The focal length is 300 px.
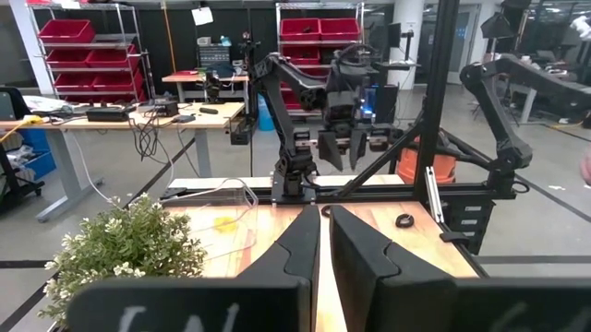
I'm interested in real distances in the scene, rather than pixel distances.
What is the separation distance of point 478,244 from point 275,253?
3.356 feet

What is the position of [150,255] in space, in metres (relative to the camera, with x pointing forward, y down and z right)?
(0.394, 0.115, -0.196)

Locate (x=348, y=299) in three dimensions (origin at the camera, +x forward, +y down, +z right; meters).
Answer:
(0.080, 0.035, 0.014)

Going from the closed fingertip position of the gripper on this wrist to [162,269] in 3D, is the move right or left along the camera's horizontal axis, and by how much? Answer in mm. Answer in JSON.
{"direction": "left", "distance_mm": 193}

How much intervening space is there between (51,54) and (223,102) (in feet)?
11.417

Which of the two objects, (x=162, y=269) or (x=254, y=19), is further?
(x=254, y=19)

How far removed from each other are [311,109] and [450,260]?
0.434 metres

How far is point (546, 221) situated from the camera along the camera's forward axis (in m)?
2.264

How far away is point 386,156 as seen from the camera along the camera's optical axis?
799 mm

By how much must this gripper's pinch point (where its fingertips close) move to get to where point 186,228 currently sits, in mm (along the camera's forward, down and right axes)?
(360, 74, -185)

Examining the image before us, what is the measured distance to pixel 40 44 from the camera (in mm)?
4159

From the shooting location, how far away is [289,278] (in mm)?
58

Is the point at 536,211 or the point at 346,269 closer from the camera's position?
the point at 346,269

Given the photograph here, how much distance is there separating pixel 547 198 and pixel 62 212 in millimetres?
4134

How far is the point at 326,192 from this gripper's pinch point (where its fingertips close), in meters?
0.772

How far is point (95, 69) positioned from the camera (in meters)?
4.305

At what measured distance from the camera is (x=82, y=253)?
36.3 cm

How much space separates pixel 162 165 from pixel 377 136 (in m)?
3.142

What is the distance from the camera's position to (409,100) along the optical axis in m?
4.106

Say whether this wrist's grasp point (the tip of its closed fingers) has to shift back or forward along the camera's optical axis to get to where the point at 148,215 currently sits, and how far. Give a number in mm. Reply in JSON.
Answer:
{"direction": "forward", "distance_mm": 315}

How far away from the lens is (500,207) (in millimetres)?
2453

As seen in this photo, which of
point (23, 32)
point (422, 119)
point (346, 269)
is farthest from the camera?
point (23, 32)

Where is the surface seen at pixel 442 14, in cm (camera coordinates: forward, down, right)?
(67.9, -35.5, 33.2)

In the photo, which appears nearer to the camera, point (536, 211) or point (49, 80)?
point (536, 211)

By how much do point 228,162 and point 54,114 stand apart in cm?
154.8

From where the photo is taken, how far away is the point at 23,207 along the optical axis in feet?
8.296

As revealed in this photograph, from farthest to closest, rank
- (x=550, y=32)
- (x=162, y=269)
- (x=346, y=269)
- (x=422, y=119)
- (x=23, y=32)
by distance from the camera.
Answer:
(x=23, y=32) → (x=550, y=32) → (x=422, y=119) → (x=162, y=269) → (x=346, y=269)
